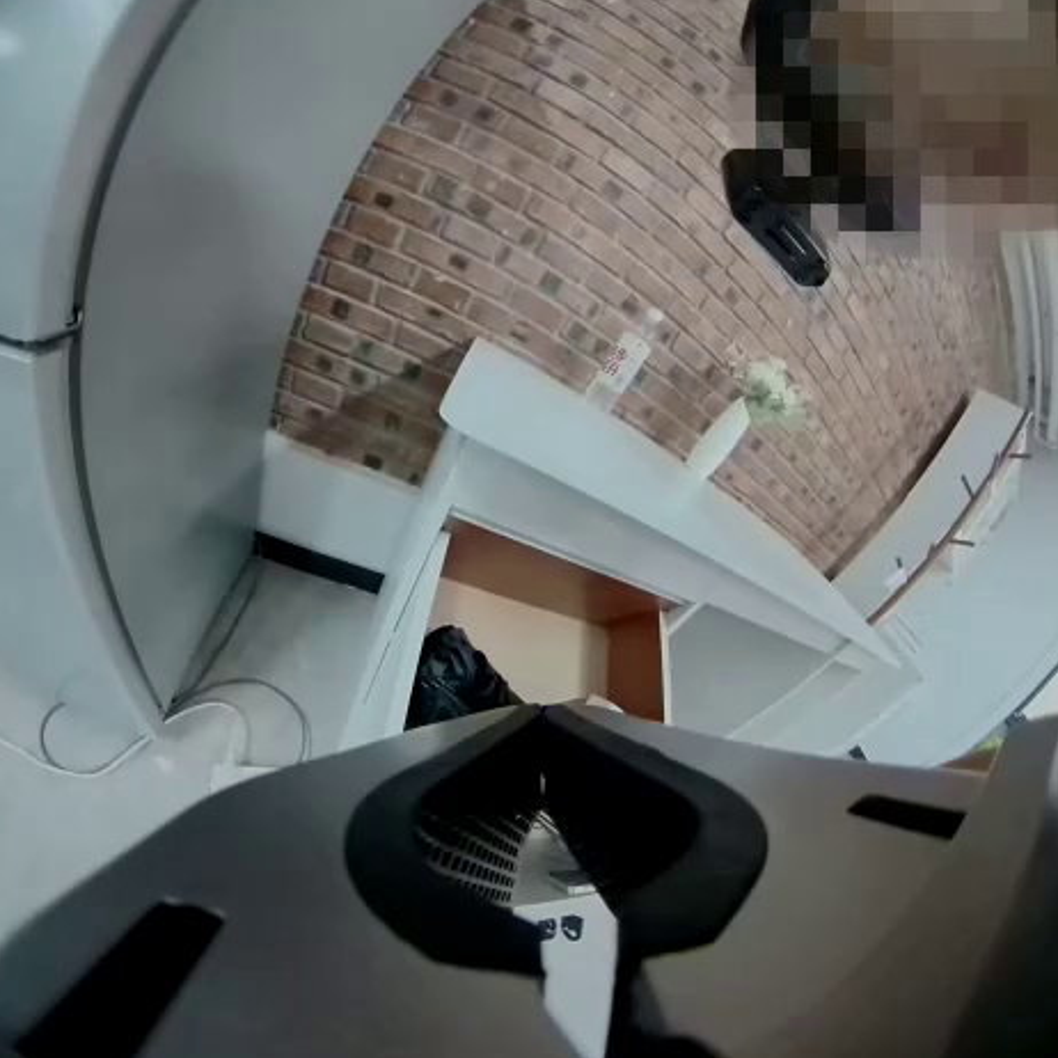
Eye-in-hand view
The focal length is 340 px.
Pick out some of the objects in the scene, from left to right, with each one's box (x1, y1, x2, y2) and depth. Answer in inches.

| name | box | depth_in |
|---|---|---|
| white cabinet | [344, 341, 911, 753] | 10.9 |
| black plastic bag | [408, 625, 522, 728] | 10.2 |
| white flower vase | [685, 398, 751, 481] | 27.0 |

